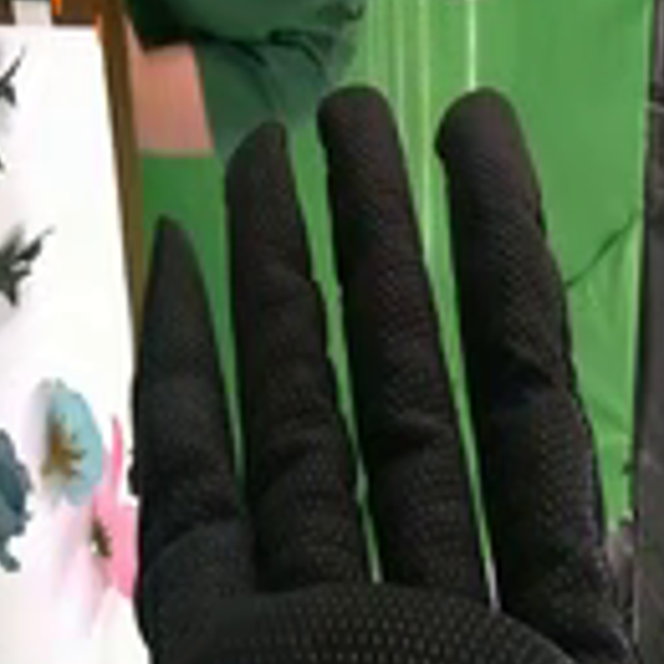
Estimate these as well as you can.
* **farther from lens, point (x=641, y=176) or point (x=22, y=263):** point (x=641, y=176)
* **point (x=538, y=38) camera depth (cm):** 147
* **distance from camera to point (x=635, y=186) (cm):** 153
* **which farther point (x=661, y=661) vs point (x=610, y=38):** point (x=661, y=661)
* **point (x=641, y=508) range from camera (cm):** 311
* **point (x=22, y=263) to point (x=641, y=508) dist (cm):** 343
